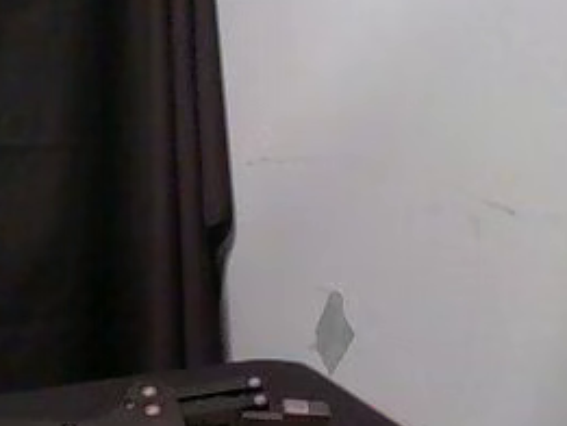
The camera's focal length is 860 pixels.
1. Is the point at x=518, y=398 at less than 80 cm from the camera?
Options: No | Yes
Yes
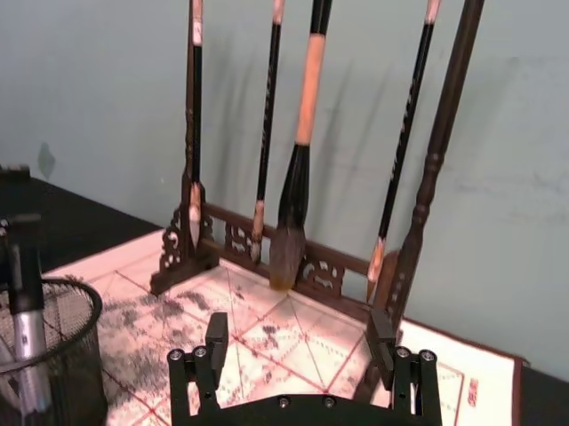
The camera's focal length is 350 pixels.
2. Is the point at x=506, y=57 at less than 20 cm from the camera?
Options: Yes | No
No
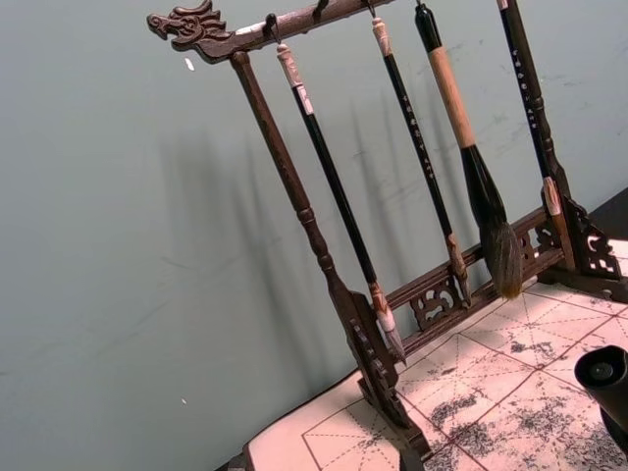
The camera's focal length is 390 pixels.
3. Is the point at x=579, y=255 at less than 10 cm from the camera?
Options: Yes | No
No
